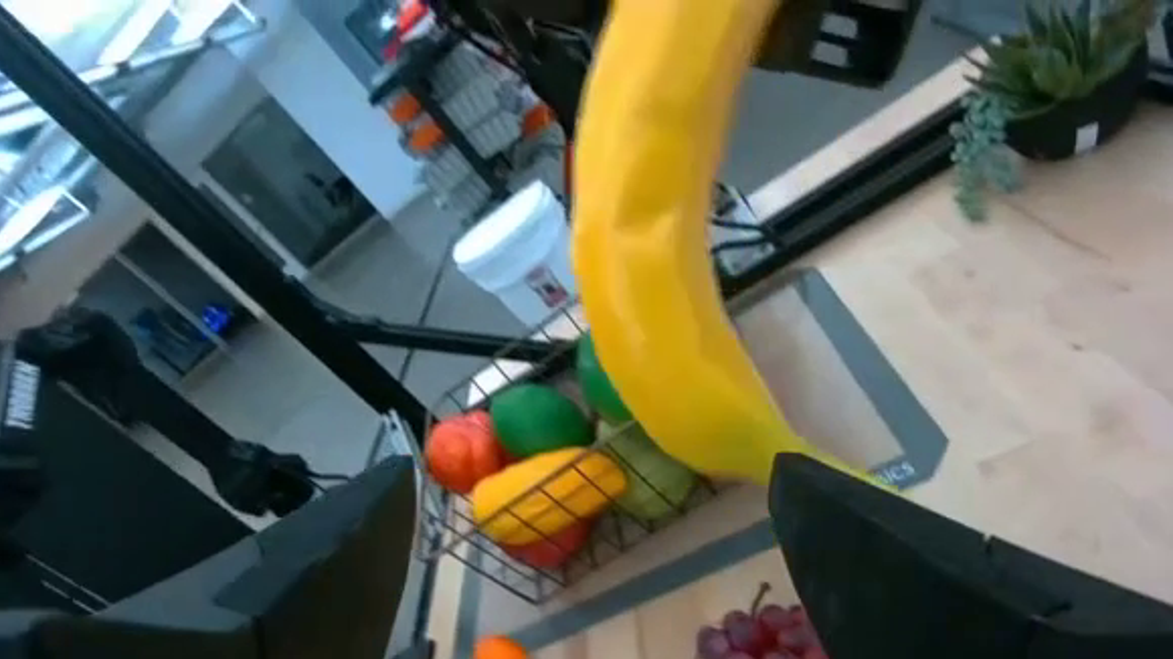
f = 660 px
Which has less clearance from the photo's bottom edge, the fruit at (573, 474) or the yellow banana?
the fruit
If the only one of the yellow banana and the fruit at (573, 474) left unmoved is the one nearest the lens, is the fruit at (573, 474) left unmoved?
no
